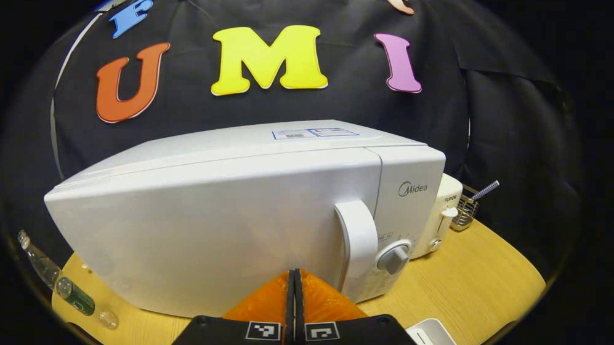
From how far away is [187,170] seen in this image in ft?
0.34

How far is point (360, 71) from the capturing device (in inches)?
22.18

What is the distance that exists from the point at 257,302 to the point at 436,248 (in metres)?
0.34

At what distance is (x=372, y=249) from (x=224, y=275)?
113mm

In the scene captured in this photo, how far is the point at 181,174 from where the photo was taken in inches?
3.88

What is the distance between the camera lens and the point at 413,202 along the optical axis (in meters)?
0.14

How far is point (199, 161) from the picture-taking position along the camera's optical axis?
116 millimetres

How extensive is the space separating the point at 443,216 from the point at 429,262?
0.379 ft

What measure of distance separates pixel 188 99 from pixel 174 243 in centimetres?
53.7

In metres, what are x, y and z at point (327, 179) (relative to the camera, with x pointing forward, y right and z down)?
(0.115, 0.012, 0.004)

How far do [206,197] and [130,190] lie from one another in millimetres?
55

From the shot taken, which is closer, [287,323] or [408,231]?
[287,323]

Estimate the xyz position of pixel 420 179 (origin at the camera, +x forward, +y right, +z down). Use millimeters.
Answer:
(136, 90, 5)

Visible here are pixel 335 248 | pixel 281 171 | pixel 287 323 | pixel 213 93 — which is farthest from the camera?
pixel 213 93

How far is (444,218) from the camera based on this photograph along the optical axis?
9.97 inches

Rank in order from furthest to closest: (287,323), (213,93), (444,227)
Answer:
(213,93) → (444,227) → (287,323)

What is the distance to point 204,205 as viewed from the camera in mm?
102

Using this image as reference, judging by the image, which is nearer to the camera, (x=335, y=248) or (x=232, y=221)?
(x=232, y=221)

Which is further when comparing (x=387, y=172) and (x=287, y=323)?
(x=387, y=172)

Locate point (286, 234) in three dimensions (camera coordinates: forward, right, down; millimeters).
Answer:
(122, -14, 46)

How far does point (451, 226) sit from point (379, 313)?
0.31 m

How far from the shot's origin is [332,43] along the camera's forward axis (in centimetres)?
52.9

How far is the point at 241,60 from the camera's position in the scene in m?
0.48
